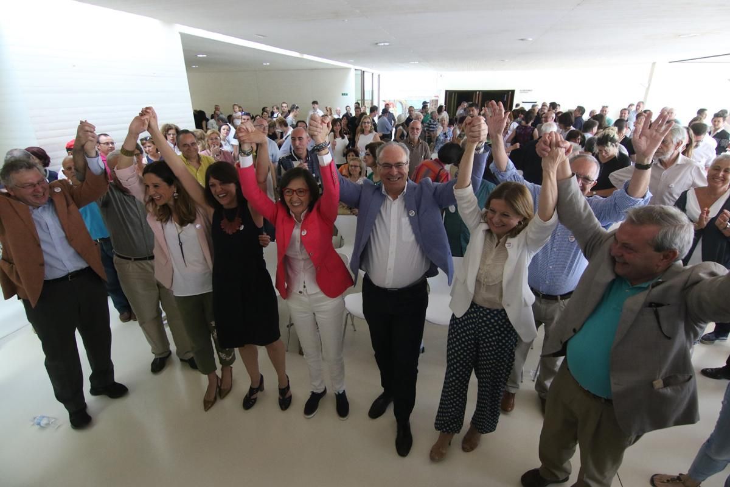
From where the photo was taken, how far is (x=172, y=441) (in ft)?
7.38

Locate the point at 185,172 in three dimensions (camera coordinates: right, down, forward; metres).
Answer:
(-1.04, -0.41, 2.04)

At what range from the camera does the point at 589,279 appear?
1.45m

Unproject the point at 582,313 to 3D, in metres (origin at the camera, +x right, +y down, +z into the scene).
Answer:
(0.91, 0.29, 1.47)

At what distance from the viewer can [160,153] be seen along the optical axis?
6.66 ft

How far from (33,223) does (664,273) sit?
3078 mm

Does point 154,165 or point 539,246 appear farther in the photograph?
point 154,165

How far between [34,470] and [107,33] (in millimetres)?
4850

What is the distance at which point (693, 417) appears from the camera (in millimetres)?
1373

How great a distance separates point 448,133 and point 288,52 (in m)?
5.21

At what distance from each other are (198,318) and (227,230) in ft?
2.42

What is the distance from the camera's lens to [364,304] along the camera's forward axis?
2.09 metres

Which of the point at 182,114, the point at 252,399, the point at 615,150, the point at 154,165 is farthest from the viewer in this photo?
the point at 182,114

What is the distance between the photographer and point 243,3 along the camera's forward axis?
413 centimetres

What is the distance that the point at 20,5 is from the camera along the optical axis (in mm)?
3582

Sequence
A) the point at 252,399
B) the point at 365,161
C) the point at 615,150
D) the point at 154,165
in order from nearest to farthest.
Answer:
1. the point at 154,165
2. the point at 252,399
3. the point at 615,150
4. the point at 365,161

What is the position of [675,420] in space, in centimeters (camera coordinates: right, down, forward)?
(120, 68, 136)

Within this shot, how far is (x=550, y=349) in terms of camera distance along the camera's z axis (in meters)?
1.65

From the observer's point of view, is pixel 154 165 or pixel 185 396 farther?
pixel 185 396

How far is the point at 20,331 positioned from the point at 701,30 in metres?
10.2

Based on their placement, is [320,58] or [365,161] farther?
[320,58]

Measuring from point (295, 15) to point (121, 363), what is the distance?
4.63m

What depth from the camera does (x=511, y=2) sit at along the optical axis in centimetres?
394
